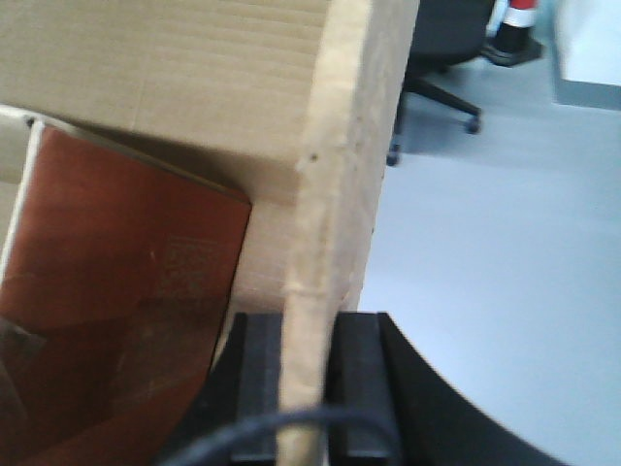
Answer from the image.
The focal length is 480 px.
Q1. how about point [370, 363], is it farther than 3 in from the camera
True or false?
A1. True

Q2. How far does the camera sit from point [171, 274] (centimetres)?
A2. 23.3 cm

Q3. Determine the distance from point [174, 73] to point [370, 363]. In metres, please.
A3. 0.244 m

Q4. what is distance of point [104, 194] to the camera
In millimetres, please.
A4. 183 mm

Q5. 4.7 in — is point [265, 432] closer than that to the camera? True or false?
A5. True

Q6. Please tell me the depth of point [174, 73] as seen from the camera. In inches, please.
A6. 11.3 in

